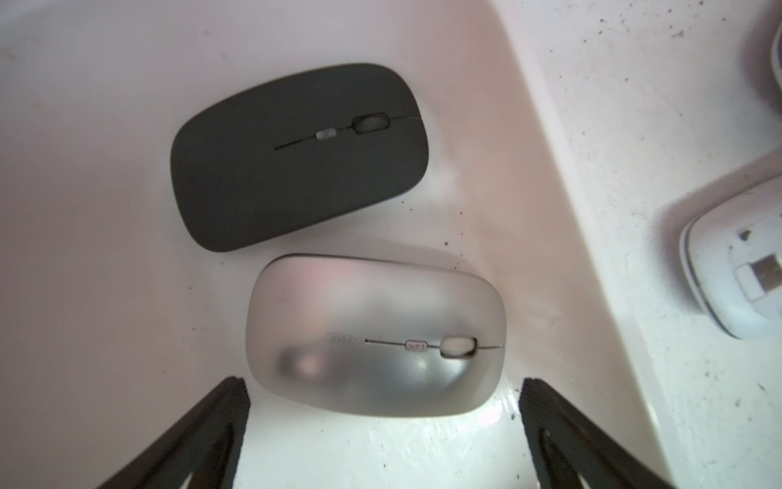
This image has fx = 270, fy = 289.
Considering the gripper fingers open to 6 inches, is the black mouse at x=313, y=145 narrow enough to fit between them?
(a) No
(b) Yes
b
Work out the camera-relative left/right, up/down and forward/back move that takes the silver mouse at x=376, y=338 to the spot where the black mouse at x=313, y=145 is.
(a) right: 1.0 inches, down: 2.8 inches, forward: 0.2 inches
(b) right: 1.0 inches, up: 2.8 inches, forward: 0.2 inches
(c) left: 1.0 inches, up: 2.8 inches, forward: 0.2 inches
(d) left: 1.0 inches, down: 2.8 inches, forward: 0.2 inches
c
